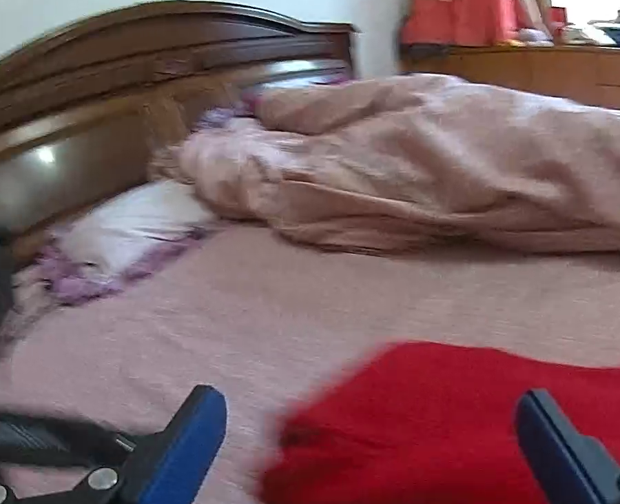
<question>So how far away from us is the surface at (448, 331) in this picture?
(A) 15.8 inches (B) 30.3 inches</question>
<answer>A</answer>
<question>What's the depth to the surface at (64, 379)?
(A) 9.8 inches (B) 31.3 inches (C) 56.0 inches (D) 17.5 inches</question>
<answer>D</answer>
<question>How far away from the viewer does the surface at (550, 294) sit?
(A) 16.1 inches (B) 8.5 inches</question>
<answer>A</answer>
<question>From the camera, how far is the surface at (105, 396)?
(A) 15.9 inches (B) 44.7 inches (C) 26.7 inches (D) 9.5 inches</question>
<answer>A</answer>
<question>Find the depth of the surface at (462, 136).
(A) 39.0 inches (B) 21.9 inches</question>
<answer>B</answer>
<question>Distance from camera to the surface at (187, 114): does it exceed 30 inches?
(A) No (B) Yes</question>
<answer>B</answer>
